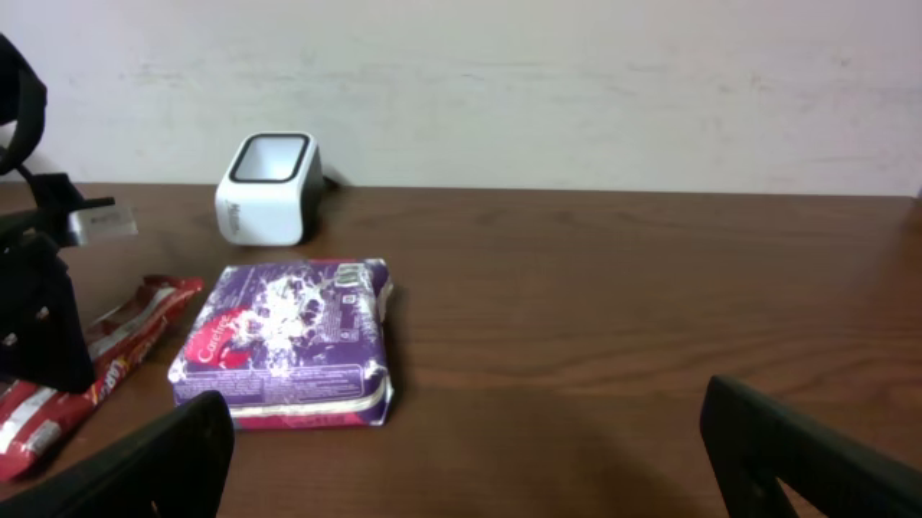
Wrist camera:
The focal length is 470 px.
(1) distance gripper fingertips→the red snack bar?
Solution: Roughly 12.0 in.
